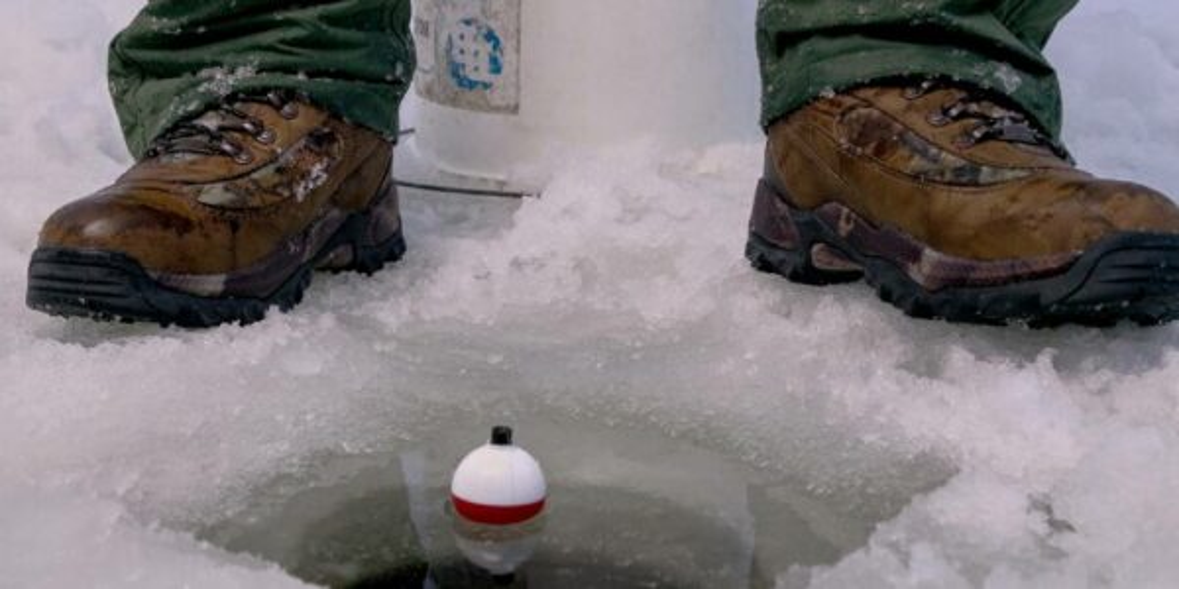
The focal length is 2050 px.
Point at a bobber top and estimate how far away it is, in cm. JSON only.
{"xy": [498, 483], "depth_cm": 113.4}
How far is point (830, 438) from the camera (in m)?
1.286
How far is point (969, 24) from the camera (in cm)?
145.6
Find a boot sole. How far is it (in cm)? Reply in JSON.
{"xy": [179, 307], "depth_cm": 139.7}
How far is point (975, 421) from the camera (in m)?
1.282
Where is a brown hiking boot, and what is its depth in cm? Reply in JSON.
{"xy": [224, 218], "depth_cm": 143.8}
